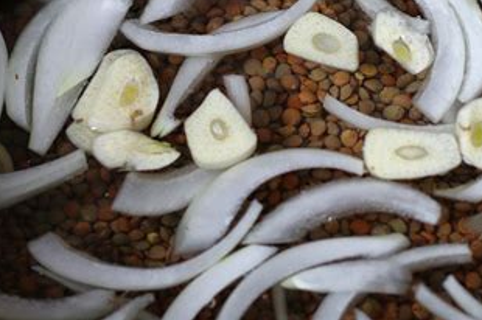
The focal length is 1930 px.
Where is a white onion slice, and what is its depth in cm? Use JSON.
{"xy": [131, 274], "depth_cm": 50.4}
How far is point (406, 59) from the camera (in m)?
0.541
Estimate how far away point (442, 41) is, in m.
0.543
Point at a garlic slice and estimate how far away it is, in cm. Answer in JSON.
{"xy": [409, 153], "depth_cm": 52.2}
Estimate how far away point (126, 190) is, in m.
0.521
